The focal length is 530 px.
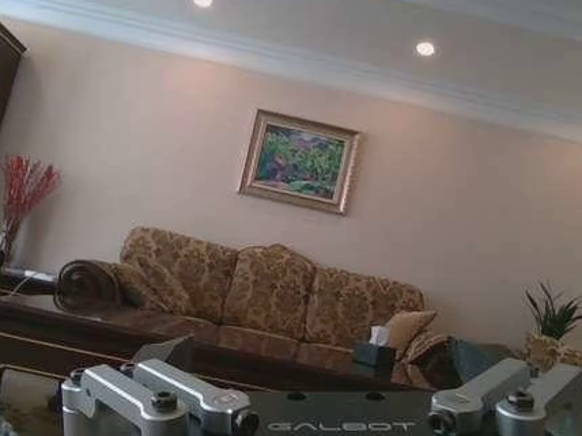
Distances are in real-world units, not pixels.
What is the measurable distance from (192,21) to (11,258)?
80.79 inches

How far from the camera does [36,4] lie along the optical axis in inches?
153.24

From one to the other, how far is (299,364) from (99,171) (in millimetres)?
2616

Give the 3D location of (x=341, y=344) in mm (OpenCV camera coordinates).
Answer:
(317, 783, 3281)

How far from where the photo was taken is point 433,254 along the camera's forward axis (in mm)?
3759

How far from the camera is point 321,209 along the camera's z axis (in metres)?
3.776

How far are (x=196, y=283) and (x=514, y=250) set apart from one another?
2.249 m

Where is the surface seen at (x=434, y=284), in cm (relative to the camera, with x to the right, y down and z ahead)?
(101.1, 46.9, 372.6)

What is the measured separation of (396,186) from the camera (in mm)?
3823

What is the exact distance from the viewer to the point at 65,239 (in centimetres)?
366.8

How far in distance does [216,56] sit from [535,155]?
2.454 m

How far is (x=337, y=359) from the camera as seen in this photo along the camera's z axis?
2.055 metres

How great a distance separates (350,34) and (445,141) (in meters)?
1.056

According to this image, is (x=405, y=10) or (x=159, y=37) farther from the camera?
(x=159, y=37)

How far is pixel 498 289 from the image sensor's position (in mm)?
3735

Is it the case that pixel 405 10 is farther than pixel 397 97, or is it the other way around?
pixel 397 97

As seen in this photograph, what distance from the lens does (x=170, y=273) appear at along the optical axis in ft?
11.011

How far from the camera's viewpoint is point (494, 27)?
3088mm

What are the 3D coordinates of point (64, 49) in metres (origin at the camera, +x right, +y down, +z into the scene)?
(-1.638, -1.223, 3.858)

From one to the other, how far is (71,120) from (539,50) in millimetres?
3143

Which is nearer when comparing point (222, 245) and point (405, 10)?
point (405, 10)
